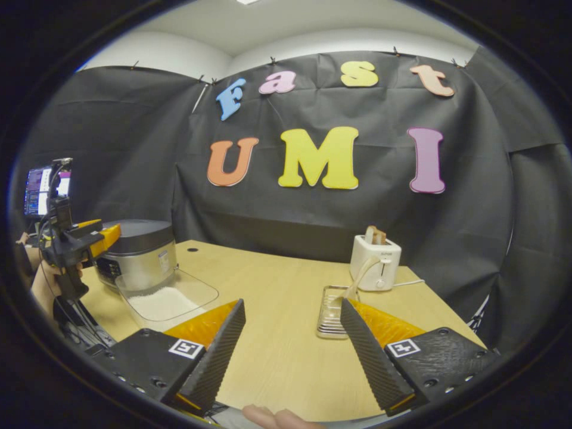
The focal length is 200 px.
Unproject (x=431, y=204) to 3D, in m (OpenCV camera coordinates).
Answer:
(0.571, -0.061, 0.618)

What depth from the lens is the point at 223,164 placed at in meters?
0.99

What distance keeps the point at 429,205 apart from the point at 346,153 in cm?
41.1

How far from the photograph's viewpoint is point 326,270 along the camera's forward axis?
718 mm

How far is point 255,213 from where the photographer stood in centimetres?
90.7

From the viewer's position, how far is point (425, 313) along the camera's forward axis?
1.152ft

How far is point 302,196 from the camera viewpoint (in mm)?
828

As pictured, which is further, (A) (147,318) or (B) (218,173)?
(B) (218,173)

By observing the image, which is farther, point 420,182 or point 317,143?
point 317,143

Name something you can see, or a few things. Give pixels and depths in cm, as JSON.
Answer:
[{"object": "bench", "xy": [280, 357], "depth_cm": 24.5}]

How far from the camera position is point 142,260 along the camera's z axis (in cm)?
37.8

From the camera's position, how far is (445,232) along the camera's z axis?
1.972 feet

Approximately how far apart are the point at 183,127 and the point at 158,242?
1019 millimetres

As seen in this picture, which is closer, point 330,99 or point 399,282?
point 399,282

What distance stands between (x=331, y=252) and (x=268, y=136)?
69.3cm

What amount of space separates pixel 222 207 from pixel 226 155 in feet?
1.05

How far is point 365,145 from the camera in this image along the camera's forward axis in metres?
0.71

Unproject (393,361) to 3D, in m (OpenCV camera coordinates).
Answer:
(0.047, 0.070, 0.050)
